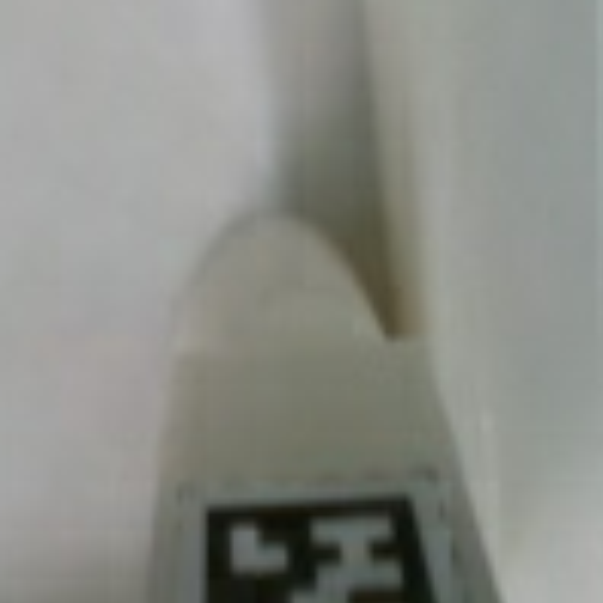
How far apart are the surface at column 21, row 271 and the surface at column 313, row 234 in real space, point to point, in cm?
4.3 centimetres.
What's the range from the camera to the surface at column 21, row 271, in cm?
14.1 centimetres.
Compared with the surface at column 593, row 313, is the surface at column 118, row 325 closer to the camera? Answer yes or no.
No.
